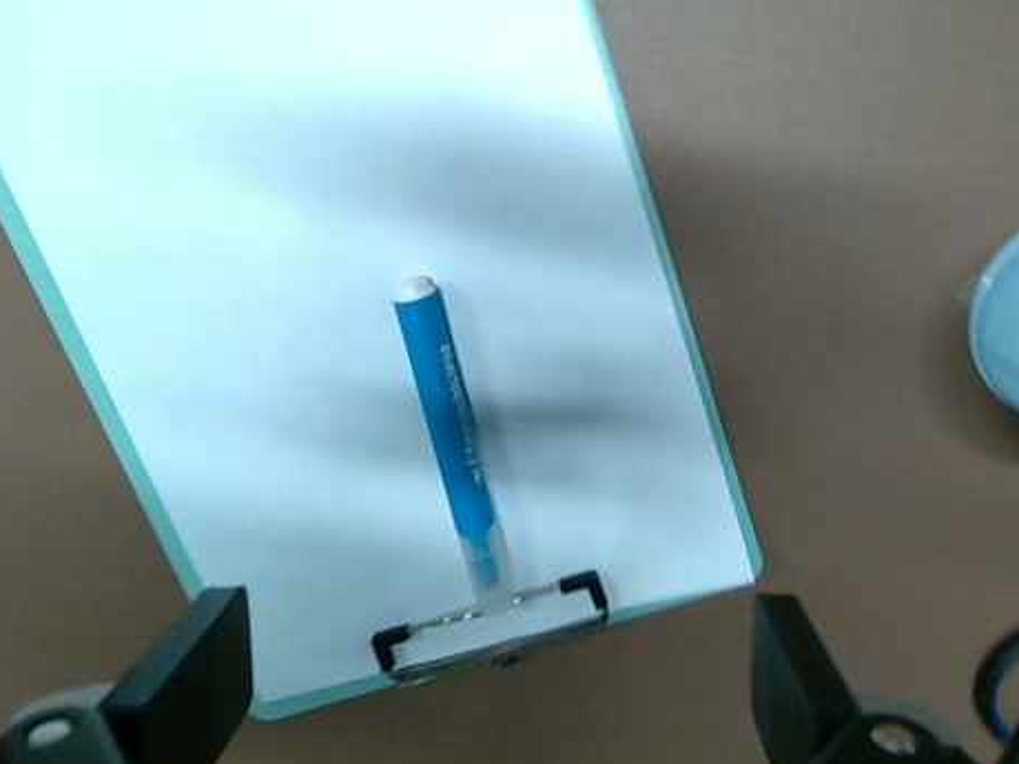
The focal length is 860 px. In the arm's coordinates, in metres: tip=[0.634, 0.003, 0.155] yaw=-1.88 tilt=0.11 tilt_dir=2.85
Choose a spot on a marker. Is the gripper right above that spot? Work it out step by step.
Marker: at (446, 432)
Where the gripper would land: (530, 367)
Error right in the picture ≈ -0.031 m
Error up in the picture ≈ -0.020 m
Picture right, in the arm's axes = (cos(yaw), sin(yaw)) = (cos(-1.88), sin(-1.88)) = (-0.304, -0.953)
Picture up, in the arm's axes = (-sin(yaw), cos(yaw)) = (0.953, -0.304)
Move = error right · picture right + error up · picture up = -0.031 · (-0.304, -0.953) + (-0.020) · (0.953, -0.304) = (-0.010, 0.036) m
New position = tip + move = (0.634, 0.003) + (-0.010, 0.036) = (0.624, 0.039) m
Distance to move = √((-0.010)² + 0.036²) = 0.037 m
Lined up (within 0.02 m)? 0.037 ≥ 0.02, so no
